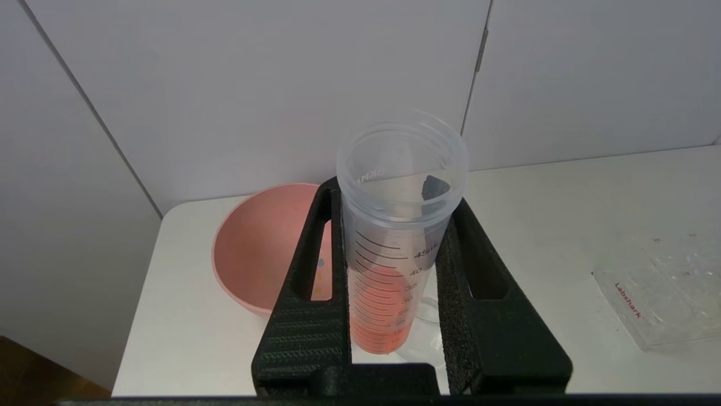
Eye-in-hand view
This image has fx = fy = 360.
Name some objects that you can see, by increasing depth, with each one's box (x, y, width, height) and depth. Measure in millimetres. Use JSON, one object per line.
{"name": "clear plastic box", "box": [593, 233, 128, 117], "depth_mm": 343}
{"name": "pink bowl", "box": [212, 183, 120, 134], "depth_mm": 397}

